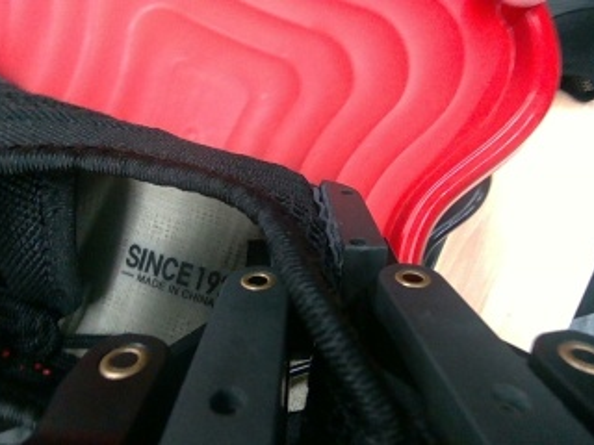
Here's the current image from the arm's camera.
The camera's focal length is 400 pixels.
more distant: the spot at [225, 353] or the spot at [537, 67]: spot at [537, 67]
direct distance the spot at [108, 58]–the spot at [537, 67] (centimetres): 20.1
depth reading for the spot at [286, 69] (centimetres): 19.2
